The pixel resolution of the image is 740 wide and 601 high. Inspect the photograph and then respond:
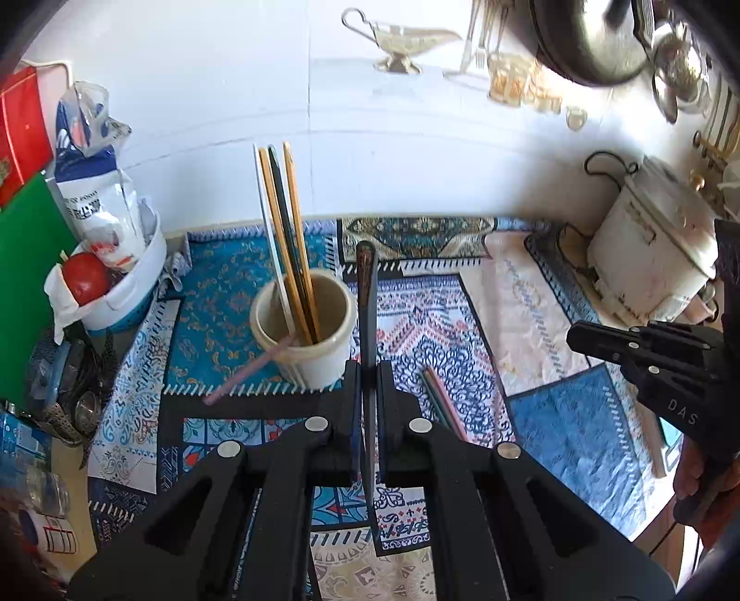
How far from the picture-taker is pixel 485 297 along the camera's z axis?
15.24 inches

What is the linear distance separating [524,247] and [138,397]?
657mm

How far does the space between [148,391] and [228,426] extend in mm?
124

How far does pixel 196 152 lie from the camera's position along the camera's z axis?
283mm

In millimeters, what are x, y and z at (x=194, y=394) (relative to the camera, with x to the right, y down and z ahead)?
(-201, 111, 268)

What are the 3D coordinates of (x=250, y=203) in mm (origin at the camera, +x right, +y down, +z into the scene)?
(-170, -134, 364)

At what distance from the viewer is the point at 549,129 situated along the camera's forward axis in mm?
306

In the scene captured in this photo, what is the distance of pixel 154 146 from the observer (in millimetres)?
255

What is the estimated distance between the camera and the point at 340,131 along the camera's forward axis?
305 millimetres

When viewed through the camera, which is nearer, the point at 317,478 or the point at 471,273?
the point at 317,478

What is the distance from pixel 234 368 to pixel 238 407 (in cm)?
4.7

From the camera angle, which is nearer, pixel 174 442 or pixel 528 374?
pixel 174 442

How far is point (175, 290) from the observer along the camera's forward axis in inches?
13.84

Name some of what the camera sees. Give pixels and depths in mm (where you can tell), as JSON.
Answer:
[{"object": "pink chopstick", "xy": [449, 404], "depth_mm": 284}, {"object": "dark chopstick", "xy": [366, 296]}, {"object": "green board", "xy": [28, 278]}, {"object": "white cooker", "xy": [648, 259]}, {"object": "patterned cloth", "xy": [574, 416], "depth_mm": 277}, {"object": "cream cup", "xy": [319, 361], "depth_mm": 237}]

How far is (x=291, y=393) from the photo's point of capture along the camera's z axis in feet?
0.936

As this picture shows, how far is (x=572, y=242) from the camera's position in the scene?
1.487ft

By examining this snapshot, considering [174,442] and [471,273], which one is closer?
[174,442]

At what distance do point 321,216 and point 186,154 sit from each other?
0.219 metres
